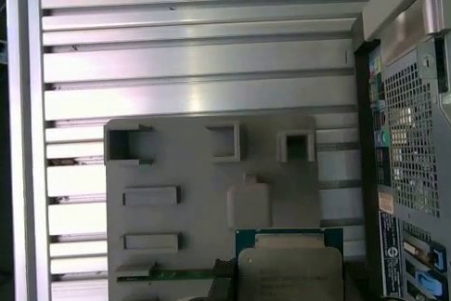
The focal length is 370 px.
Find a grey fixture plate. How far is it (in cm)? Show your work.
Position in the image: (205, 197)
Edges: (107, 215), (320, 208)
Apparent size = sqrt((320 - 107)**2 + (215 - 208)**2) = 213 px
Real size ~ 21.9 cm
Distance from the camera = focal length * real size / apparent size = 370 * 21.9 / 213 = 38.0 cm
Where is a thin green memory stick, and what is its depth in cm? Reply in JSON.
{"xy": [168, 273], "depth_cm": 36.4}
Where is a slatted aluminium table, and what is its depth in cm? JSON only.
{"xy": [196, 11], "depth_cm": 39.1}
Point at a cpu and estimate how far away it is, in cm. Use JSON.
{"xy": [289, 293], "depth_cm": 14.3}
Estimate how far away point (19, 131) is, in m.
0.379
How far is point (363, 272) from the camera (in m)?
0.136
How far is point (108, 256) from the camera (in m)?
0.372
